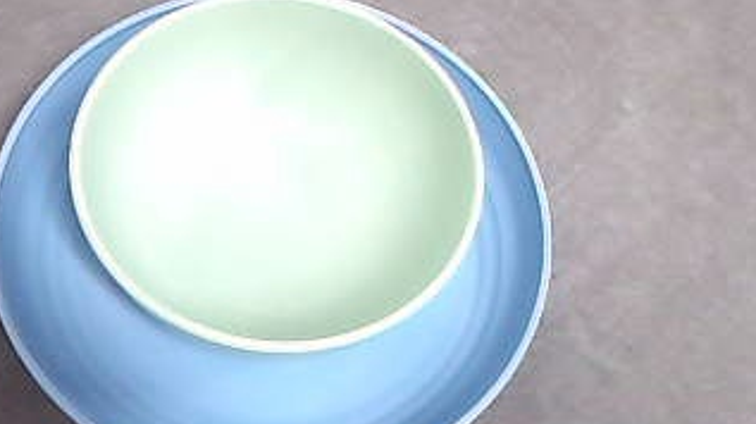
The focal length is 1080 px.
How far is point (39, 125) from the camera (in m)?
0.397
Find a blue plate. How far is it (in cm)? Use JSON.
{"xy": [211, 413], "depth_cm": 36.7}
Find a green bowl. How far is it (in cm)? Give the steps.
Position in the image: (280, 160)
Edge pixels: (70, 170), (482, 170)
Span in pixels = 482 − 70 = 412 px
Actual span ≈ 14.5 cm
Depth = focal length × actual span ÷ span in pixels = 1080 × 14.5 ÷ 412 = 38.0 cm
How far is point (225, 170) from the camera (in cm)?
41.0
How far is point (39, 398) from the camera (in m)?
0.374
